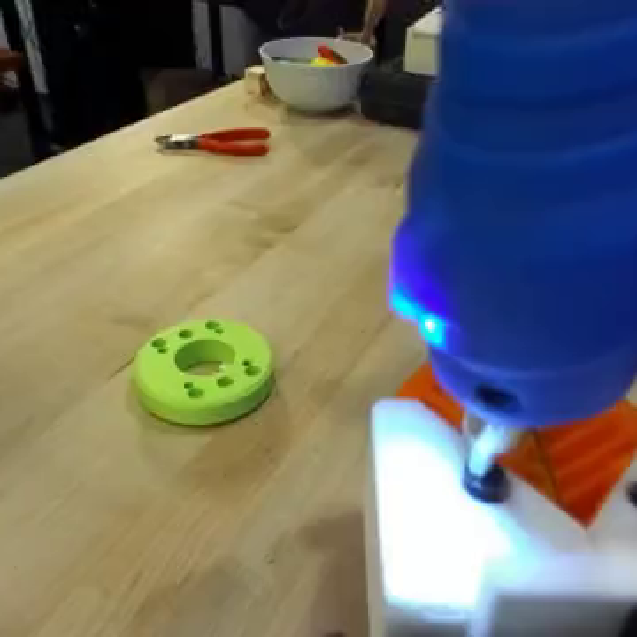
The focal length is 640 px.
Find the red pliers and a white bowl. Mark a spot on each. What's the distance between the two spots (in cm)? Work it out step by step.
Red pliers: at (227, 142), depth ≈ 75.3 cm
White bowl: at (317, 89), depth ≈ 82.6 cm
Difference in the image plane ≈ 13.6 cm
Depth difference = 82.6 - 75.3 = 7.3 cm
Straight-line distance = sqrt(difference in the image plane^2 + depth difference^2) = sqrt(13.6^2 + 7.3^2) = 15.4 cm
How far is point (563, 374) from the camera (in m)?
0.097
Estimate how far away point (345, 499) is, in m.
0.351
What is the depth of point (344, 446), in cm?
38.3
